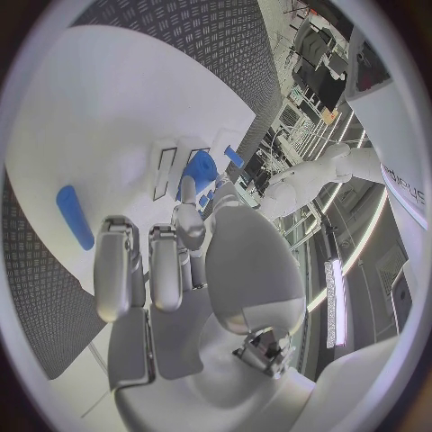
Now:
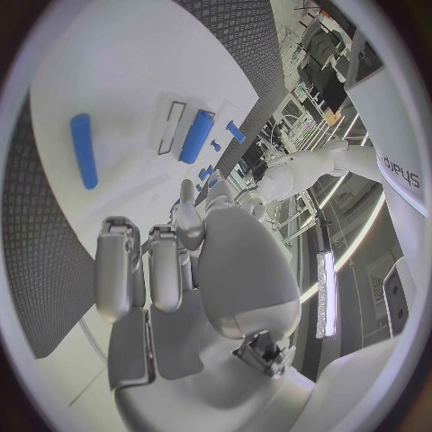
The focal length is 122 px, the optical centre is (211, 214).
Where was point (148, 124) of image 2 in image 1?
[138, 175]
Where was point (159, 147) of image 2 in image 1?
[153, 194]
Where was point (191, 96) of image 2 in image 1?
[183, 134]
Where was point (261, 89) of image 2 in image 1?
[257, 106]
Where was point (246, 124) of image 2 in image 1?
[244, 144]
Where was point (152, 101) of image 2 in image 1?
[139, 152]
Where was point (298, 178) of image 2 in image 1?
[300, 192]
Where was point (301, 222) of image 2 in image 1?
[306, 228]
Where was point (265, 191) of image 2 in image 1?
[268, 211]
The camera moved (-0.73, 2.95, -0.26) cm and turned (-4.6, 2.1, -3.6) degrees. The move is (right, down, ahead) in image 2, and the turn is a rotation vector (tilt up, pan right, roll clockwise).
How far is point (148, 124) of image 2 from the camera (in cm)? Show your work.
Same point in image 1: (138, 175)
Lens distortion: too large to triangulate
Depth ≈ 9.8 cm
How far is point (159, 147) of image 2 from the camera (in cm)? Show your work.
Same point in image 1: (153, 194)
Lens distortion: too large to triangulate
Depth ≈ 12.4 cm
